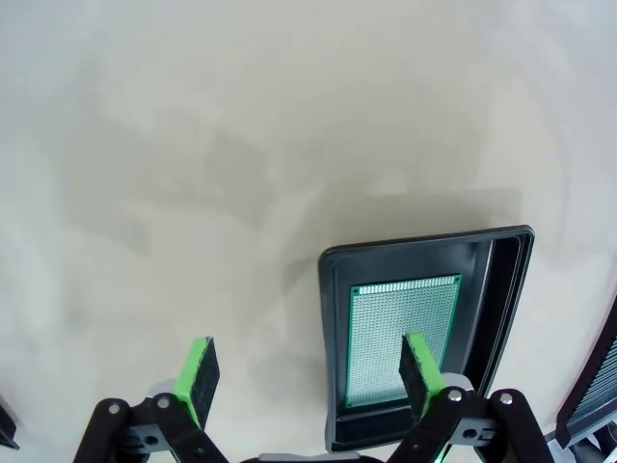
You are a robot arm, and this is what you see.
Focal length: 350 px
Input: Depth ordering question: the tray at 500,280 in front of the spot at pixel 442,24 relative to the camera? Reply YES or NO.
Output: NO
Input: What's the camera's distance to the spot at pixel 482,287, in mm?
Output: The camera is 232 mm from the spot at pixel 482,287.
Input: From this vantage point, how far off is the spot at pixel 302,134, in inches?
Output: 7.1 in, roughly.
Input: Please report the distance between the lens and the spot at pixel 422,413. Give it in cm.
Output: Estimated at 10.2 cm.
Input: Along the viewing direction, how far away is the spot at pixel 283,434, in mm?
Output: Roughly 279 mm from the viewpoint.
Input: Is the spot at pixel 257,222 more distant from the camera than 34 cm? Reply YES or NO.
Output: NO
